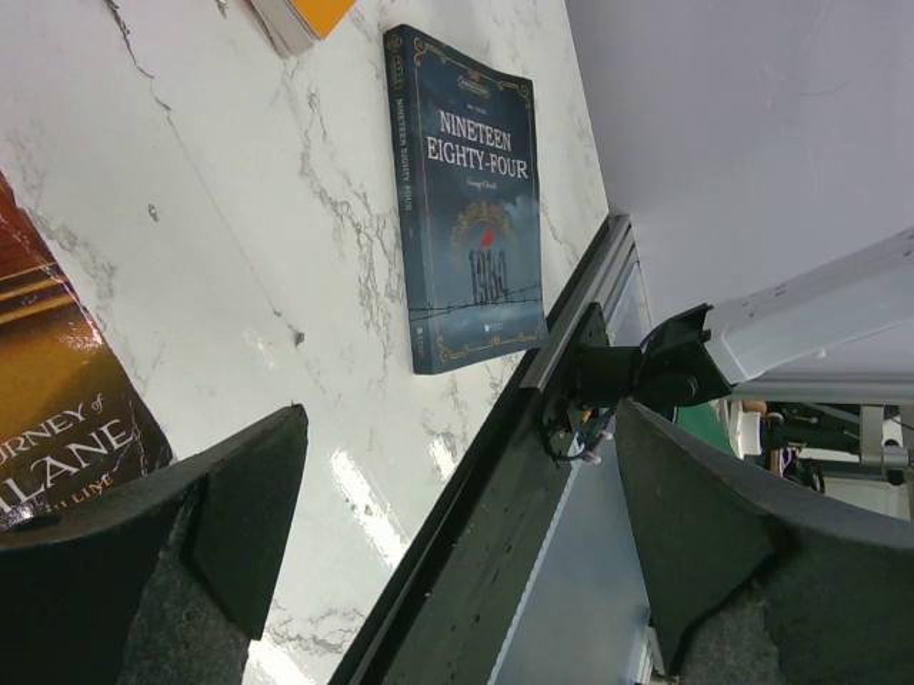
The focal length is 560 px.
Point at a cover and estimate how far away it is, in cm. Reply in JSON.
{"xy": [461, 114], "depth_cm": 37.6}
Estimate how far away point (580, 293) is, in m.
0.61
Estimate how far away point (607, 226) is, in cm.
74.2
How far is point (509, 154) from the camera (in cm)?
42.4
